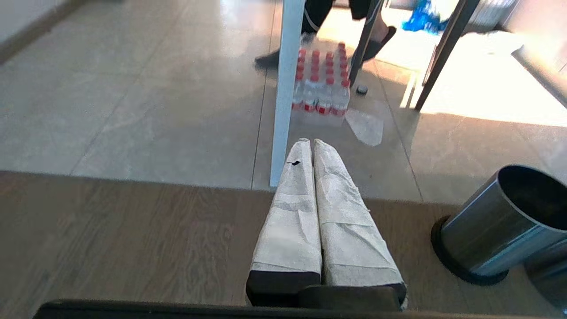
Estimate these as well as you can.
**what is distance between the steel bin seen at (x=501, y=221) and pixel (x=511, y=142)
(1) 827 mm (2) 1693 mm (3) 198 mm (4) 404 mm**
(1)

**Which of these is closer to the viewer: pixel (x=109, y=141) or pixel (x=227, y=90)?
(1) pixel (x=227, y=90) (2) pixel (x=109, y=141)**
(2)

**Depth of the steel bin seen at (x=501, y=221) from the viewer?
(1) 325 mm (2) 684 mm (3) 1442 mm (4) 154 mm**
(2)

**For this image, determine the depth of pixel (x=416, y=181).
(1) 233 mm (2) 1077 mm (3) 2314 mm (4) 501 mm**
(2)

**farther from camera: pixel (x=511, y=142) or pixel (x=27, y=200)?
(1) pixel (x=511, y=142) (2) pixel (x=27, y=200)**
(1)

**At what distance from the camera does pixel (x=276, y=121) appear?
(1) 1670 mm (2) 358 mm (3) 774 mm (4) 3605 mm**
(3)

**Quick one: depth of pixel (x=359, y=146)?
(1) 1174 mm (2) 2419 mm (3) 4986 mm**
(1)

